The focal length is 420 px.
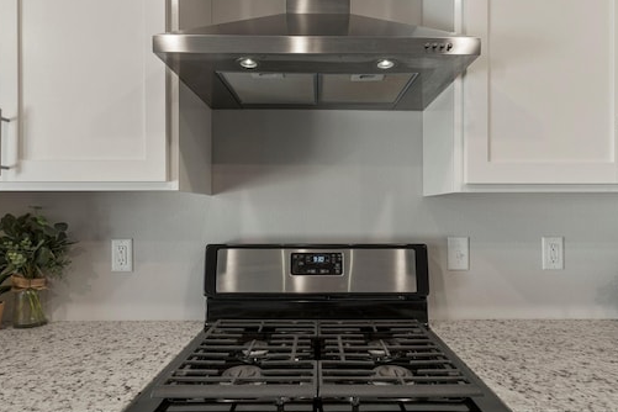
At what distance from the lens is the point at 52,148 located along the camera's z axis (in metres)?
1.24

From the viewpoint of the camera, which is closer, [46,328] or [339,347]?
[339,347]

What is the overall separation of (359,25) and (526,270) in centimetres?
107

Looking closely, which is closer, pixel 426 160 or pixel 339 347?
pixel 339 347

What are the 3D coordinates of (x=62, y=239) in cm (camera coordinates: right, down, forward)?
(-86, 12, 150)

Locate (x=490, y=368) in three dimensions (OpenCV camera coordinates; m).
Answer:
(0.46, 0.41, 1.05)

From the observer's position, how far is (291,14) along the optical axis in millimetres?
1346

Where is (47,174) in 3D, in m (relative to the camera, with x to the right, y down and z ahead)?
(-0.75, -0.09, 1.24)

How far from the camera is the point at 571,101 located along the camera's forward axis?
3.96ft

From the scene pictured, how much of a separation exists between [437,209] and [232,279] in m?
0.79

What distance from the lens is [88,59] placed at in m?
1.24

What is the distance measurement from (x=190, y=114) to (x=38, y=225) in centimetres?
66

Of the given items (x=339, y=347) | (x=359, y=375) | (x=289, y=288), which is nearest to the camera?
(x=359, y=375)

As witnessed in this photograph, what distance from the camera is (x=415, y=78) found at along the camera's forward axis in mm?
1237

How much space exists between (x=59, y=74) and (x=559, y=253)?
1765 millimetres

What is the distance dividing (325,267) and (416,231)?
38 centimetres

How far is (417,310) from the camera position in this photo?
1.46 m

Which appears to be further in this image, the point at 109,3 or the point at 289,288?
the point at 289,288

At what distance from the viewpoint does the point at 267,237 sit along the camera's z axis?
1.58 metres

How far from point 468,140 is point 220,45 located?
0.72 metres

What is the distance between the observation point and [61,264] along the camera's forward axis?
58.1 inches

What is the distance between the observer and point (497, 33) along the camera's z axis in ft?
3.98

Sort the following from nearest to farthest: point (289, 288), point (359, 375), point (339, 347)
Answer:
1. point (359, 375)
2. point (339, 347)
3. point (289, 288)
